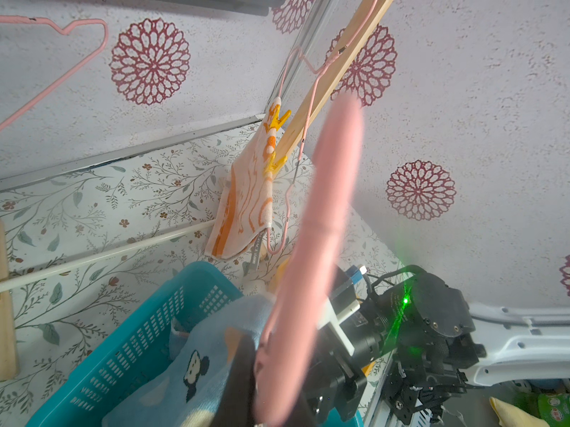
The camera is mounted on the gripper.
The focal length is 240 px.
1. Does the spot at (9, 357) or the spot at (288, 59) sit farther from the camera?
spot at (288, 59)
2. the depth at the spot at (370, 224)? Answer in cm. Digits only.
85.8
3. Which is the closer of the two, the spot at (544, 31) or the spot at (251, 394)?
spot at (251, 394)
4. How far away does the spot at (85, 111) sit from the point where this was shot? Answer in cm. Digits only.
42.8
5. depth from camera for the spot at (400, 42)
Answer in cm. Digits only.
61.9
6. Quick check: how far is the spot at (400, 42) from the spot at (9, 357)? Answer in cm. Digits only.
92.6
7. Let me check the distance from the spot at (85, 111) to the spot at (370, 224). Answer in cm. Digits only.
83.1
